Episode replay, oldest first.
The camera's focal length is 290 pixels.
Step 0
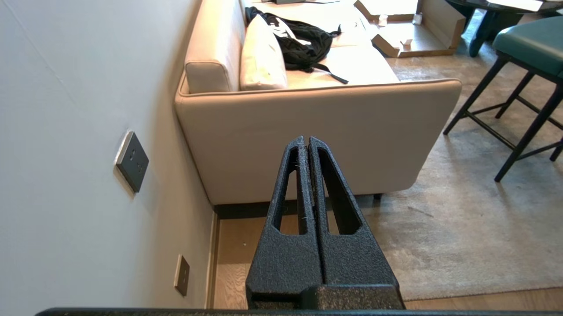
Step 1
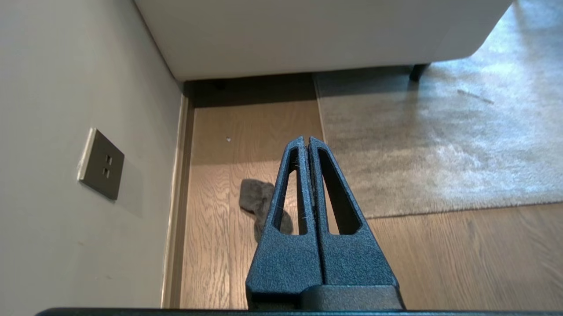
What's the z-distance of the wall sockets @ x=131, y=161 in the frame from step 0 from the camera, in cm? 50.6cm
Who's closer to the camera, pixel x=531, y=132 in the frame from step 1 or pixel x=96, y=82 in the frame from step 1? pixel x=96, y=82 in the frame from step 1
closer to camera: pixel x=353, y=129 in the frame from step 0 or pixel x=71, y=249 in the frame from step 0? pixel x=71, y=249 in the frame from step 0
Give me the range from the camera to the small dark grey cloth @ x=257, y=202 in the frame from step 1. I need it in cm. 72.5cm
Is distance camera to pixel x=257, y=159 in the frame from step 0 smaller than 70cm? nope
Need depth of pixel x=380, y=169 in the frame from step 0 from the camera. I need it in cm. 108.4cm
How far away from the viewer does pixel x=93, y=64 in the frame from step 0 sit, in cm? 42.6cm
